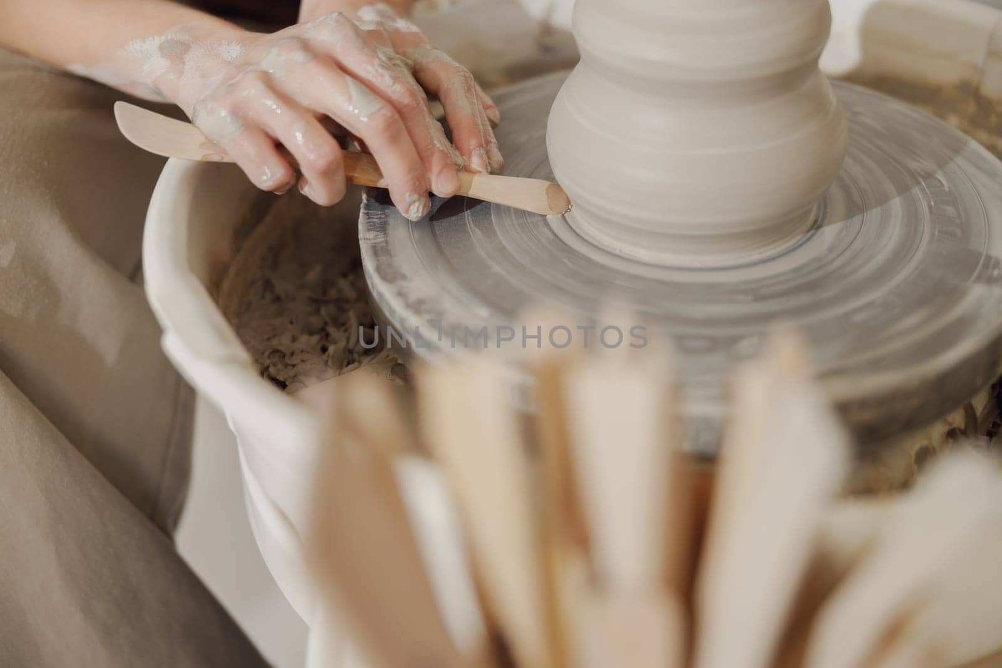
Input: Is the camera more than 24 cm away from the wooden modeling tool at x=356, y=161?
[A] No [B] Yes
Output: [B] Yes
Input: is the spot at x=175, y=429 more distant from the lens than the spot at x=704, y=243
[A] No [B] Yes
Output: [B] Yes
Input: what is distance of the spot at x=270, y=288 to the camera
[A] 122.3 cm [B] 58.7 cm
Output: [B] 58.7 cm
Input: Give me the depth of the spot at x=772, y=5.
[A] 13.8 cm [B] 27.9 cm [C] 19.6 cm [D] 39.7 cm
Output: [D] 39.7 cm
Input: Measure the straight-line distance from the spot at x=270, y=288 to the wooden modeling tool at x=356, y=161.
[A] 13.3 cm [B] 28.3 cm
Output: [A] 13.3 cm
